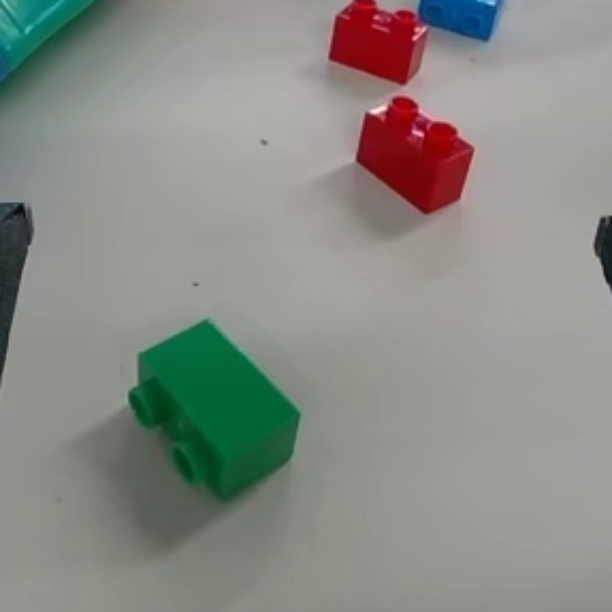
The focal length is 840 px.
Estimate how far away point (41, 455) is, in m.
0.168
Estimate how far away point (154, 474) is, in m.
0.166
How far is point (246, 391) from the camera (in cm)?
16.5
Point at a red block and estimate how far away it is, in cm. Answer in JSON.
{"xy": [410, 150], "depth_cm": 23.7}
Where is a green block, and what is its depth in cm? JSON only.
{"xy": [229, 425], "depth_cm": 15.9}
